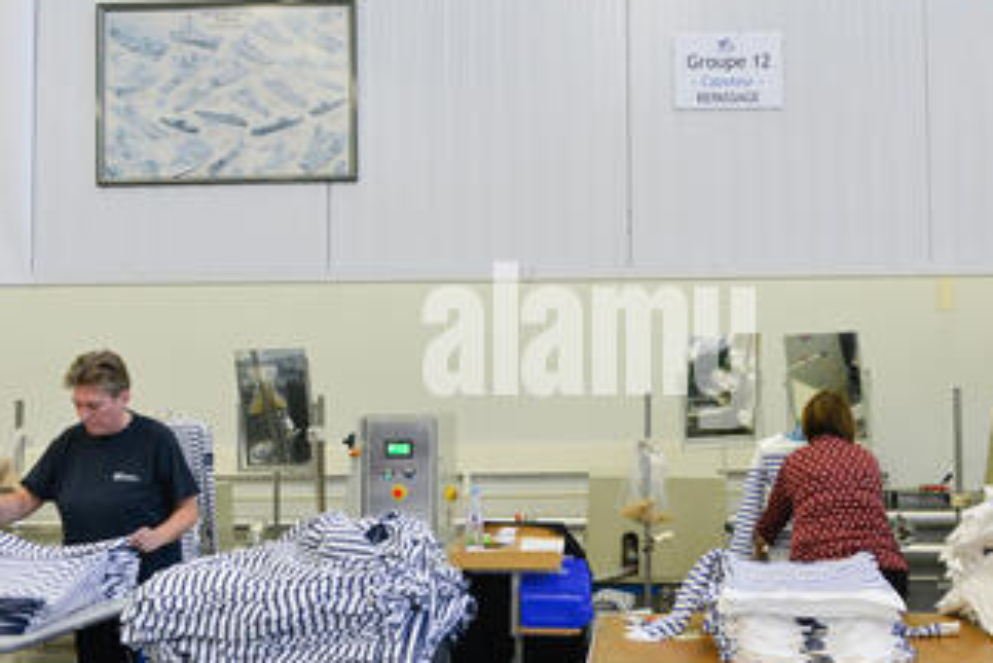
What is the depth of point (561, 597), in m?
3.086
